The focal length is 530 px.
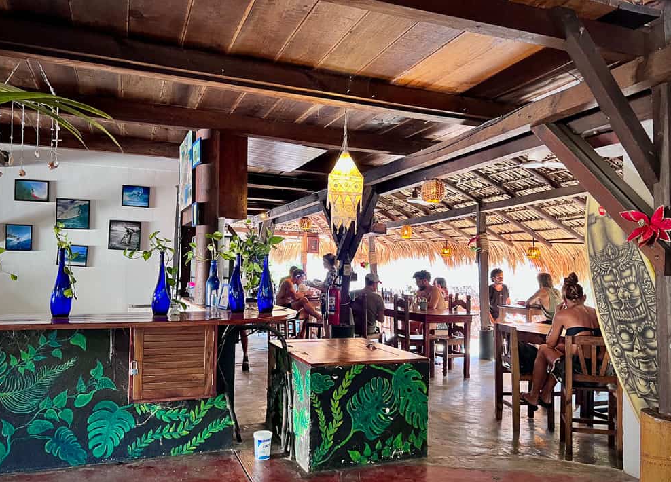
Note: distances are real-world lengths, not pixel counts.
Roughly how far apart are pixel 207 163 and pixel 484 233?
239 inches

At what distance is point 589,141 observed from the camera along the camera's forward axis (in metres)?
3.70

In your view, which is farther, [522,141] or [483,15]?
[522,141]

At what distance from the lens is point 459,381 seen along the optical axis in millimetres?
6329

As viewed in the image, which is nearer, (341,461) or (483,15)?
(483,15)

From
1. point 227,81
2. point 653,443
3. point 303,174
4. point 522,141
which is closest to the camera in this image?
point 653,443

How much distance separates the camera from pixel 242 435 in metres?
3.95

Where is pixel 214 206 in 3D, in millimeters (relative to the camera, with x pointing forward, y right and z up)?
(4604, -1053, 306)

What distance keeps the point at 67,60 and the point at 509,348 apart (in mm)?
4061

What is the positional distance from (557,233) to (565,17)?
900cm

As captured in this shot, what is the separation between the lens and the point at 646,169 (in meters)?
2.46

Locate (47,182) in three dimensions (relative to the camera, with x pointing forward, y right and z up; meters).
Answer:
(5.70, -3.11, 0.63)

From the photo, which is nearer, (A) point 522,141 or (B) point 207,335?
(B) point 207,335

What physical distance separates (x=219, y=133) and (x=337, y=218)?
1260mm

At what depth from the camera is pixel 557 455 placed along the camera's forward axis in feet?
12.4

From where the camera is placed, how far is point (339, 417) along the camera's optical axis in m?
3.28

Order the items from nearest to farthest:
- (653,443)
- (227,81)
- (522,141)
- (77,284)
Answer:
(653,443), (227,81), (522,141), (77,284)

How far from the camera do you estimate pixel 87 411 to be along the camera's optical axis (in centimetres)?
330

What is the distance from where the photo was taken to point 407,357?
3528 millimetres

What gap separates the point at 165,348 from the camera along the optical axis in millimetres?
3250

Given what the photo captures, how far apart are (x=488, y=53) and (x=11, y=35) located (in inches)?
104

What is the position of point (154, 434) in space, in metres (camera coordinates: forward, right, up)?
(3.46, -1.19, -1.27)

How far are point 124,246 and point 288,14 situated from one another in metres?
4.09
